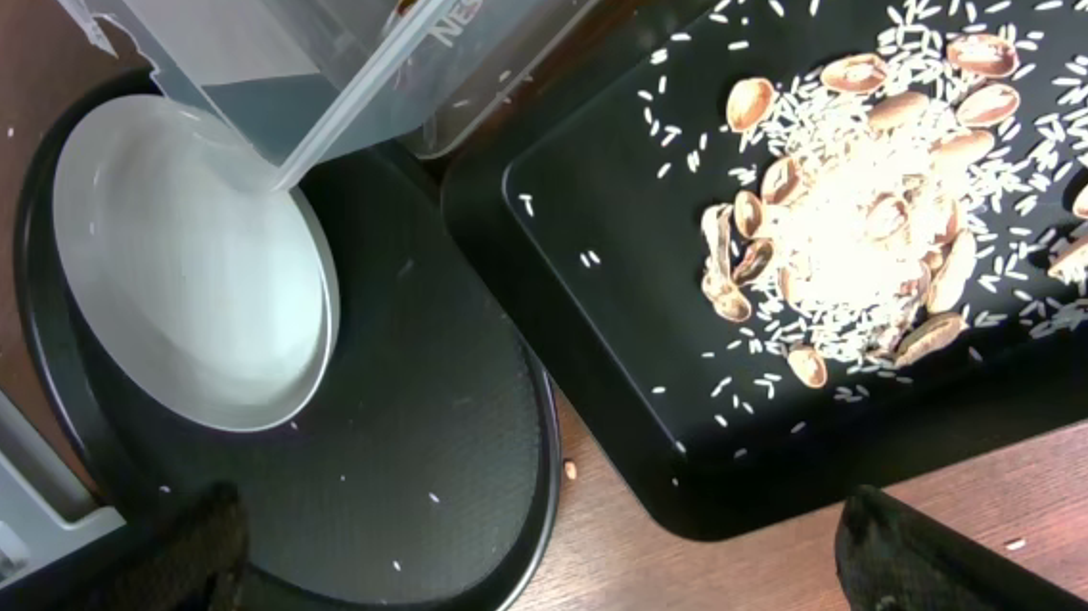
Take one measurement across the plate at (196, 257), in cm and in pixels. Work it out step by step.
Real span ≈ 18.6 cm
Opposite edges: (63, 149), (319, 380)
Apparent span = √((319 - 63)² + (380 - 149)²) = 345 px
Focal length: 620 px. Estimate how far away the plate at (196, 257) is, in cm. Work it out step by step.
Distance from the camera = focal length · real span / apparent span = 620 · 18.6 / 345 = 33.4 cm
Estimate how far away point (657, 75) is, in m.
0.239
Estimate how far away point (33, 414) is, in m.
0.465
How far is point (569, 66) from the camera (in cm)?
24.5
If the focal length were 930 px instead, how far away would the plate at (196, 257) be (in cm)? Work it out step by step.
Distance from the camera = focal length · real span / apparent span = 930 · 18.6 / 345 = 50.1 cm
